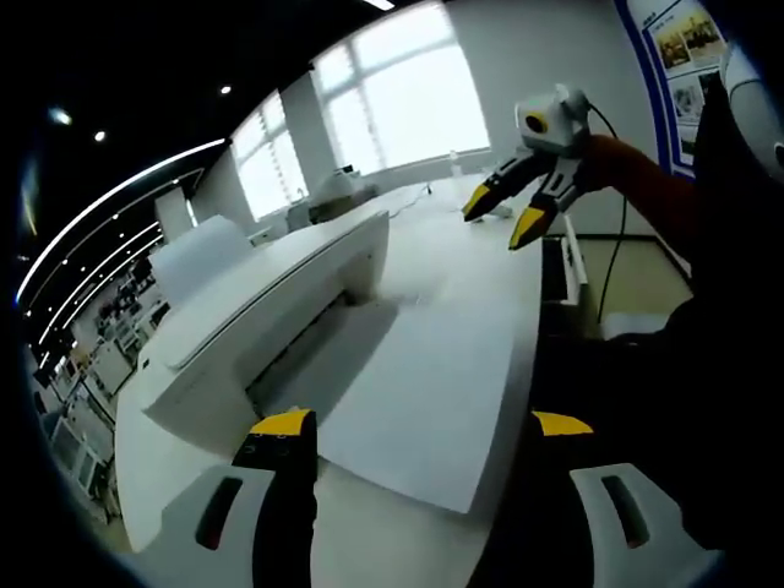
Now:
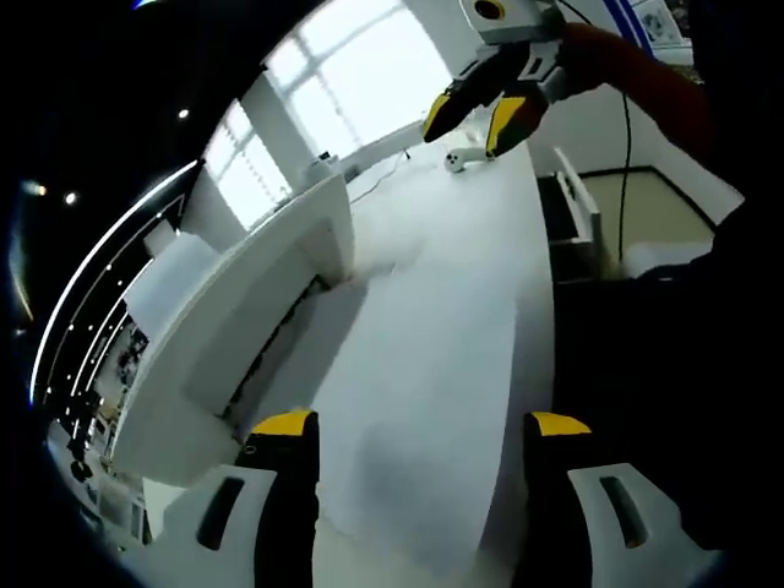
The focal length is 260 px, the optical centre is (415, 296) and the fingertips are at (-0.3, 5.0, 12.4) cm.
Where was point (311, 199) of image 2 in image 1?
[363, 231]
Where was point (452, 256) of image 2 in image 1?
[465, 299]
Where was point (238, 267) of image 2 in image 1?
[291, 281]
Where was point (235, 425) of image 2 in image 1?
[255, 401]
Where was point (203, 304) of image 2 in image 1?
[258, 307]
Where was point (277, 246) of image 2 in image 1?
[325, 267]
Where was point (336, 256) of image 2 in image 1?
[368, 279]
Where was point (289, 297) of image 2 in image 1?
[320, 305]
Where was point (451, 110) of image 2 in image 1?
[487, 200]
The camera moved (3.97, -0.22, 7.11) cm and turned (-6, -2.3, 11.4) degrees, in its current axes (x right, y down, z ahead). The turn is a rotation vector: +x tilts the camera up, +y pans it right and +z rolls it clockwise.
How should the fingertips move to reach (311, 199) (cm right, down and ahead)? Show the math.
Match in image 1: (363, 231)
Lens distortion: too large to triangulate
Depth by eye ~ 26.1 cm
Right of the camera ~ -11.7 cm
Down from the camera ~ -11.0 cm
Offset = (right, down, depth) - fingertips = (-11.7, -11.0, 26.1) - (-0.3, 5.0, 12.4) = (-11.4, -16.0, 13.7) cm
Between the fingers? no
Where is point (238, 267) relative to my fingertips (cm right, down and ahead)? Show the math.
Match in image 1: (291, 281)
Lens distortion: too large to triangulate
Depth by eye ~ 18.4 cm
Right of the camera ~ -15.3 cm
Down from the camera ~ -2.5 cm
Offset = (right, down, depth) - fingertips = (-15.3, -2.5, 18.4) - (-0.3, 5.0, 12.4) = (-15.0, -7.5, 6.0) cm
Between the fingers? no
